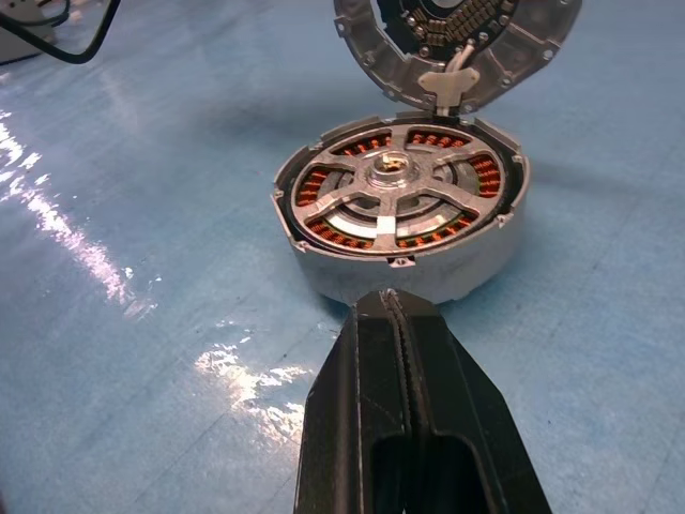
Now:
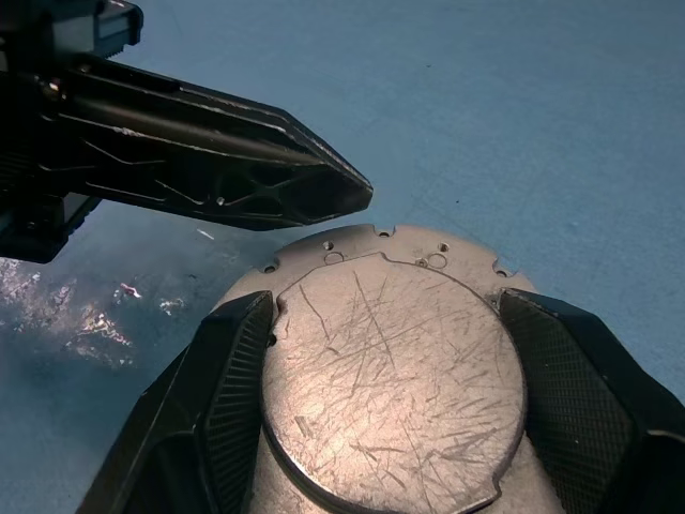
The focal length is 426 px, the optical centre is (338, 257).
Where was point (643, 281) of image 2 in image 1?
[629, 141]
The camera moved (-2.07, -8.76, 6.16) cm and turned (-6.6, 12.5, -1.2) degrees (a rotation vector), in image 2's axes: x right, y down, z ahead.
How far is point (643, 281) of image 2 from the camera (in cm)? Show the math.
Match in image 1: (629, 141)
Lens distortion: small
Corrected for the turn = (629, 141) rotated by (6.6, -12.5, 1.2) degrees = (519, 108)
Disparity in y = 108 - 281 = -173 px
Pixels from centre = 108 - 257 = -149 px
Depth = (focal length × move down - pixels from centre × move ahead) / disparity = (426 × (-8.76) - (-149) × 6.16) / (-173) = (-3731.76 - (-917.84)) / (-173) = -2813.92 / (-173) = 16.3 cm
